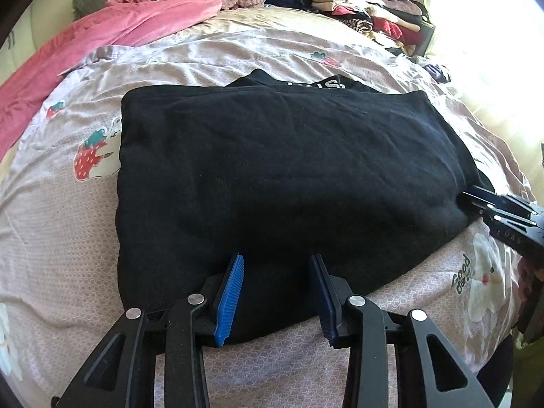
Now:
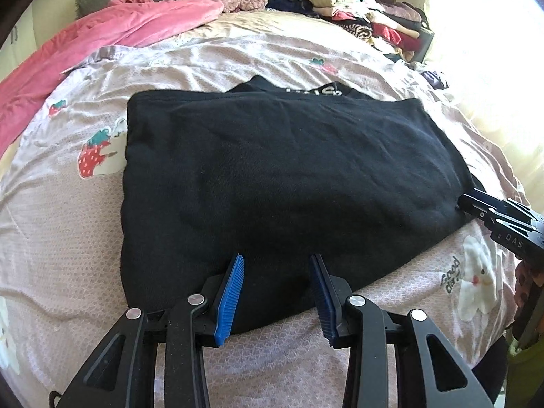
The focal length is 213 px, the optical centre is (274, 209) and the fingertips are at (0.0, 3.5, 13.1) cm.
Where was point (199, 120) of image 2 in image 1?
[198, 117]
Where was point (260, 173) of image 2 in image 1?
[261, 172]
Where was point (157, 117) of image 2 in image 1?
[153, 115]
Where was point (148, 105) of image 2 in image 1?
[144, 102]
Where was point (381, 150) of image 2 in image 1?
[388, 145]
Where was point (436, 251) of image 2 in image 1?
[447, 250]
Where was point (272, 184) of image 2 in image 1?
[273, 184]
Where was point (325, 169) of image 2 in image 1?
[330, 167]
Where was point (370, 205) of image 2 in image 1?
[377, 204]
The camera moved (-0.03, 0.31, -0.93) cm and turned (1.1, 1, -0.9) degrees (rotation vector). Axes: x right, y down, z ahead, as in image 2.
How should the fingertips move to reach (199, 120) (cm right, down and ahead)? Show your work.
In image 1: (198, 117)
Lens distortion: too large to triangulate
Estimated depth ≈ 15.7 cm
Right of the camera ≈ -6.2 cm
Down from the camera ≈ -7.4 cm
Offset = (right, down, depth) - fingertips = (-6.2, -7.4, 15.7) - (0.0, 3.5, 13.1) = (-6.2, -10.9, 2.6) cm
Between the fingers? no
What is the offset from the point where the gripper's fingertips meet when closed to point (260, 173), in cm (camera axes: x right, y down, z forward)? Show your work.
In image 1: (261, 172)
Lens distortion: small
Without the rotation = (261, 172) rotated by (-1.1, -1, 0.9) degrees = (258, 176)
Disparity in y = 176 - 173 = 3 px, too small to triangulate
Estimated depth ≈ 14.2 cm
Right of the camera = (x - centre x) · depth / focal length = (260 - 274) · 14.2 / 213 = -0.9 cm
Down from the camera = (y - centre y) · depth / focal length = (173 - 209) · 14.2 / 213 = -2.4 cm
Offset = (right, down, depth) - fingertips = (-0.9, -2.4, 14.2) - (0.0, 3.5, 13.1) = (-0.9, -5.9, 1.1) cm
Between the fingers? no
